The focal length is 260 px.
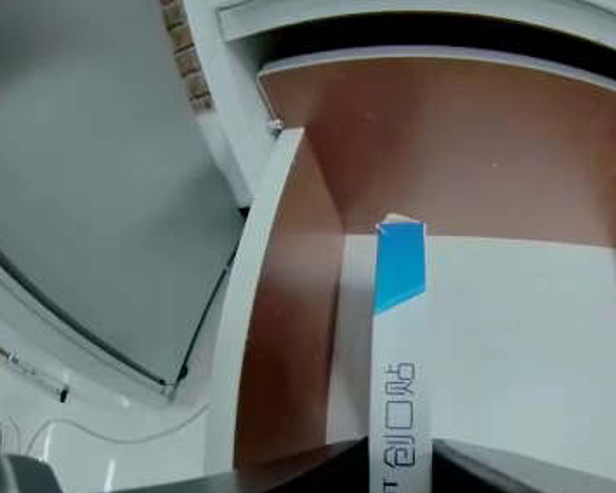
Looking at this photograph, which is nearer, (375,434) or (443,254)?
(375,434)

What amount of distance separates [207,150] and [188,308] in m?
0.410

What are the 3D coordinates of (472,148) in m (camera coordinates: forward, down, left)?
(0.126, -0.059, -0.085)

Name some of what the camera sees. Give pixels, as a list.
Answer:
- open drawer (533, 348)

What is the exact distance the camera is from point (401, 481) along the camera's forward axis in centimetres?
6.8

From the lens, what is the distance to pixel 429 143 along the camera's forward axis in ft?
0.432

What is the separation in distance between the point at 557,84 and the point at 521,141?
3.8 cm

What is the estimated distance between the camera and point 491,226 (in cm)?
18.0

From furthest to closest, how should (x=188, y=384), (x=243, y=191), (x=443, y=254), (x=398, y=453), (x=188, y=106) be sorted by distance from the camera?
(x=243, y=191) → (x=188, y=106) → (x=188, y=384) → (x=443, y=254) → (x=398, y=453)

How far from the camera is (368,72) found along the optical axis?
108mm

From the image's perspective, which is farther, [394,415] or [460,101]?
[460,101]

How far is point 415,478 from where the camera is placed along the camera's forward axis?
0.219 feet

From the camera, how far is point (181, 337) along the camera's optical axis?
581mm

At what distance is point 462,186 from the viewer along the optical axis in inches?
6.03

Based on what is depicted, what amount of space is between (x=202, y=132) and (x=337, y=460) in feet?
2.643

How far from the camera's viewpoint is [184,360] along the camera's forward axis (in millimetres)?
582

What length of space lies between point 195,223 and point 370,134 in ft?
2.074

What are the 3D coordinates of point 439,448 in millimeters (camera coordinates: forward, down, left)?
(68, 73, -43)
